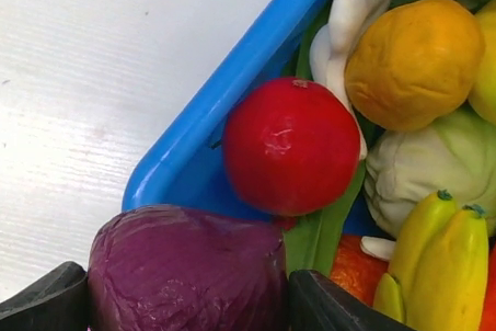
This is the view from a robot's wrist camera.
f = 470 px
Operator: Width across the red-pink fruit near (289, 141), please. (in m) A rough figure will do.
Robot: 0.07 meters
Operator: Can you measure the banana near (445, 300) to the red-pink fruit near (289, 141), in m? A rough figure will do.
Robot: 0.11 meters
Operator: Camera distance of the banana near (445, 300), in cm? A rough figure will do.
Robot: 22 centimeters
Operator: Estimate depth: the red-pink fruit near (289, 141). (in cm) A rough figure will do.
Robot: 23 centimeters
